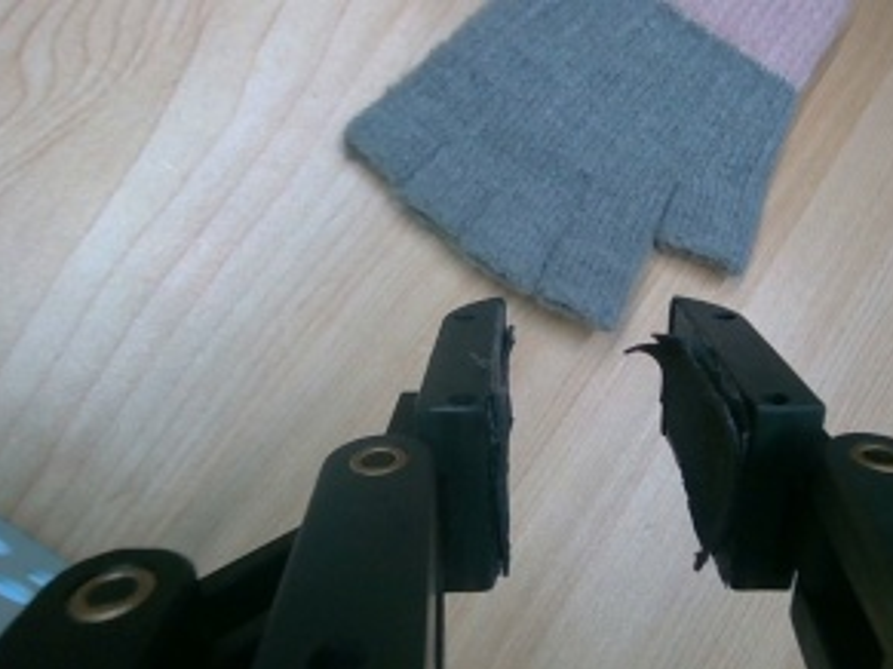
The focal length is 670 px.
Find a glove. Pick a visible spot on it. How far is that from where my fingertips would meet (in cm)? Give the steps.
Where the fingertips would meet: at (602, 380), depth ~ 11.2 cm
Glove: at (578, 133), depth ~ 20.3 cm
Ahead = object depth - fingertip depth = 20.3 - 11.2 = 9.1 cm
Right of the fingertips ~ 0.1 cm
Down from the fingertips ~ -7.4 cm
Total distance = sqrt(ahead**2 + right**2 + down**2) = sqrt(9.1**2 + 0.1**2 + (-7.4)**2) = 11.7 cm
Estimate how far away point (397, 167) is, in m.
0.187
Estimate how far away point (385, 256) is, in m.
0.184
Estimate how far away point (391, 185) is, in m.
0.188
